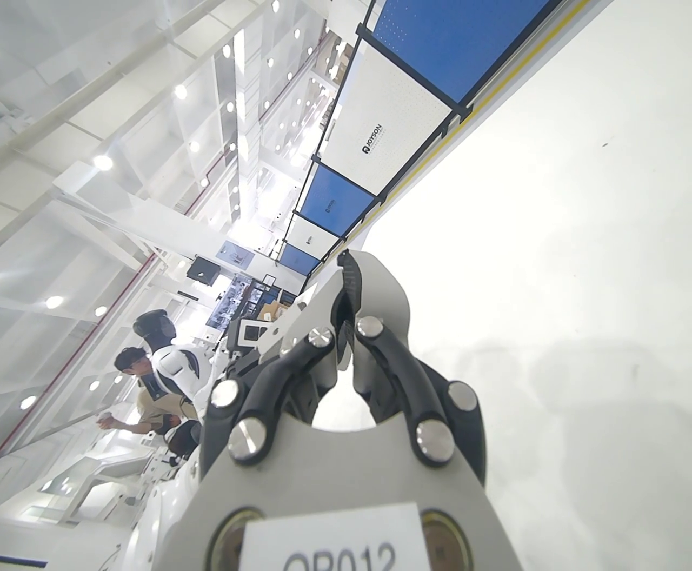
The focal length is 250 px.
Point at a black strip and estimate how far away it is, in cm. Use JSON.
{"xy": [361, 30], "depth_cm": 186.8}
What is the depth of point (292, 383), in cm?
7.6
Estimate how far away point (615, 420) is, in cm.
12.2
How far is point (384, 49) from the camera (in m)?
1.92
